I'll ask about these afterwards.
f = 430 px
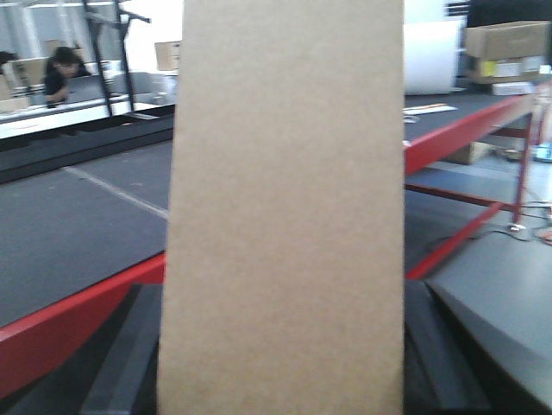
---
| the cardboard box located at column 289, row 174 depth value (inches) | 3.4 |
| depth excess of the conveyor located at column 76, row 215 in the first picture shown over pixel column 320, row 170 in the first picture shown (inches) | 37.4 |
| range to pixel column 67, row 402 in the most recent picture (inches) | 2.6 |
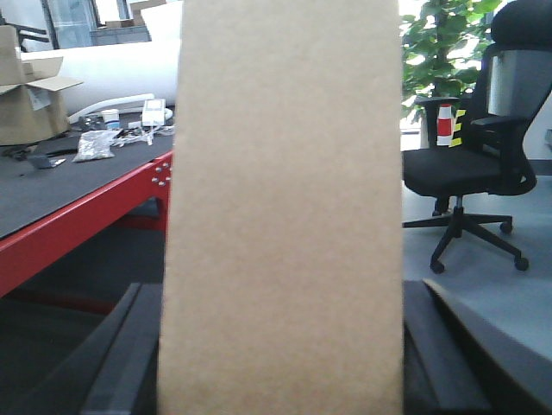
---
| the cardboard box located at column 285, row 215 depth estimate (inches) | 3.3 |
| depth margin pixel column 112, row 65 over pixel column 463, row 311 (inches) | 75.8 |
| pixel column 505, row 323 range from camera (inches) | 59.0 |
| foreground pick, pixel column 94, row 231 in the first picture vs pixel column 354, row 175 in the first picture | pixel column 354, row 175 in the first picture |
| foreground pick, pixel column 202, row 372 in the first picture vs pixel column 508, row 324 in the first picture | pixel column 202, row 372 in the first picture |
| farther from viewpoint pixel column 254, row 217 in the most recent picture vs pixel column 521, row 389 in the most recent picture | pixel column 254, row 217 in the most recent picture |
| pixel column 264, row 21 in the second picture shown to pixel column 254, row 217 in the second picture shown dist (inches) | 1.6 |
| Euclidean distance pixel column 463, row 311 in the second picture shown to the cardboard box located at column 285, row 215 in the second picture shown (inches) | 1.7 |
